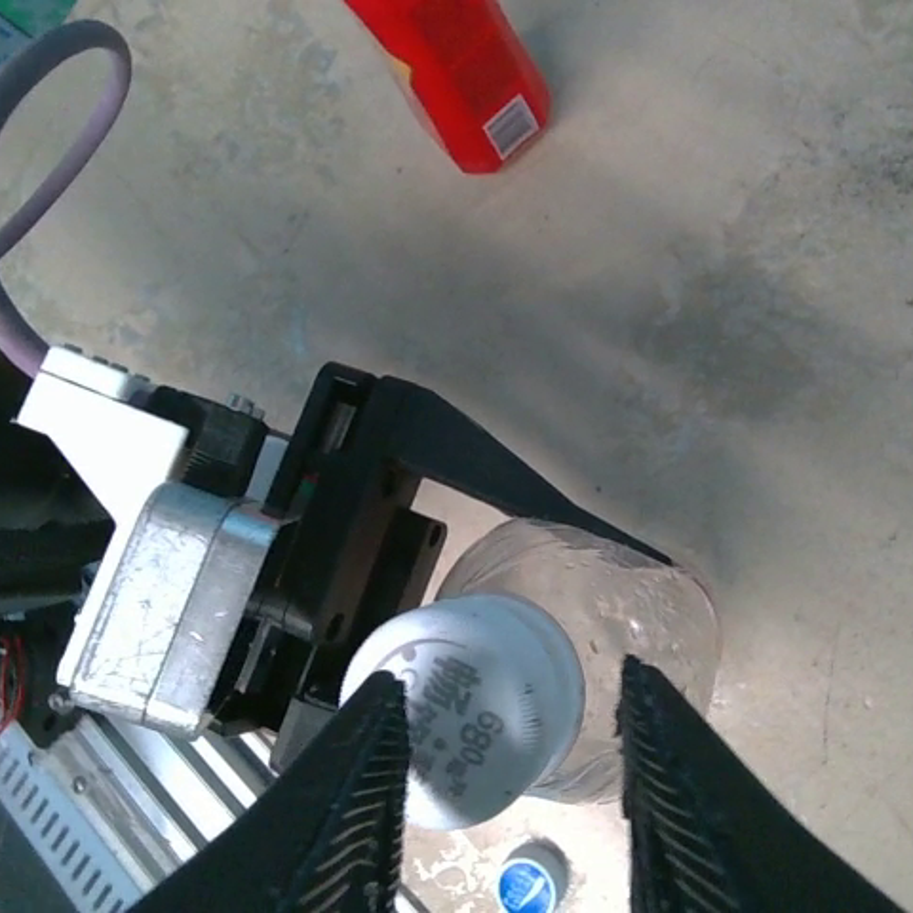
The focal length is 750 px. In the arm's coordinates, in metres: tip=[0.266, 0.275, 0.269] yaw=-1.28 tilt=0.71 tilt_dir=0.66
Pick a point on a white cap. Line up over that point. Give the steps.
White cap: at (485, 664)
Where the gripper would land: (520, 701)
Offset right in the image ≈ -0.004 m
Offset up in the image ≈ 0.004 m
Image right, in the arm's axes = (cos(yaw), sin(yaw)) = (cos(-1.28), sin(-1.28)) = (0.287, -0.958)
Image up, in the arm's axes = (-sin(yaw), cos(yaw)) = (0.958, 0.287)
Move = offset right · image right + offset up · image up = -0.004 · (0.287, -0.958) + 0.004 · (0.958, 0.287) = (0.003, 0.005) m
Target = tip + move = (0.266, 0.275) + (0.003, 0.005) = (0.269, 0.280) m
Distance to move = √(0.003² + 0.005²) = 0.006 m
Lined up before the move (within 0.02 m)? 0.006 < 0.02, so yes
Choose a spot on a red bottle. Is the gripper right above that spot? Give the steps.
Red bottle: at (465, 67)
Where the gripper would land: (520, 701)
Offset right in the image ≈ -0.076 m
Offset up in the image ≈ 0.239 m
Image right, in the arm's axes = (cos(yaw), sin(yaw)) = (cos(-1.28), sin(-1.28)) = (0.287, -0.958)
Image up, in the arm's axes = (-sin(yaw), cos(yaw)) = (0.958, 0.287)
Move = offset right · image right + offset up · image up = -0.076 · (0.287, -0.958) + 0.239 · (0.958, 0.287) = (0.207, 0.141) m
Target = tip + move = (0.266, 0.275) + (0.207, 0.141) = (0.473, 0.416) m
Distance to move = √(0.207² + 0.141²) = 0.250 m
Lined up (within 0.02 m)? 0.250 ≥ 0.02, so no
